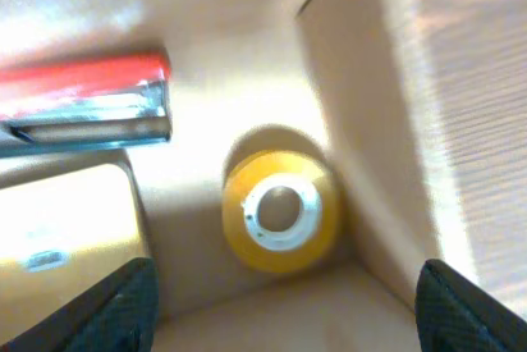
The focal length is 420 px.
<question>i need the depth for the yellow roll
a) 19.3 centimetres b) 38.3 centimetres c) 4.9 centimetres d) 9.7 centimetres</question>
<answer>a</answer>
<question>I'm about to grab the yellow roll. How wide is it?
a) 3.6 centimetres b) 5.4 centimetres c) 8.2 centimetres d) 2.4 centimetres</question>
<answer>b</answer>
